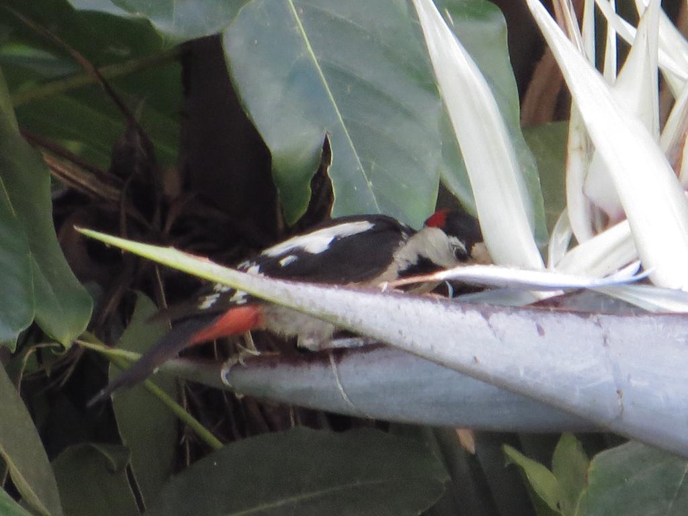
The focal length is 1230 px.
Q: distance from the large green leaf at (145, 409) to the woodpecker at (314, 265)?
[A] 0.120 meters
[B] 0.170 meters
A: [A] 0.120 meters
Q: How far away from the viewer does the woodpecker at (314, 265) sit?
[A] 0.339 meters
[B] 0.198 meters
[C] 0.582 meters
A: [C] 0.582 meters
